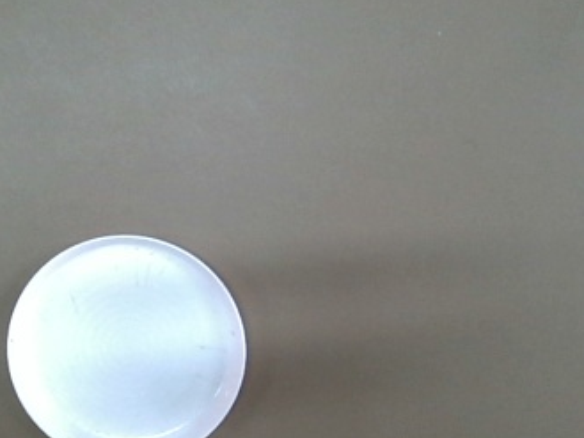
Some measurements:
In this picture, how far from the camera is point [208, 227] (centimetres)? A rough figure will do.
Approximately 54 centimetres.
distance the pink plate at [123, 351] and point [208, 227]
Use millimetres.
Approximately 120 millimetres.
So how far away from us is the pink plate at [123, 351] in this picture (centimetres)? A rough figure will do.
Approximately 53 centimetres.
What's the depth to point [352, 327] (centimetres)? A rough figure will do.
Approximately 56 centimetres.
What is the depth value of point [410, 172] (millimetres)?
Approximately 553 millimetres.
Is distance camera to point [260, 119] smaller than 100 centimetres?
Yes.
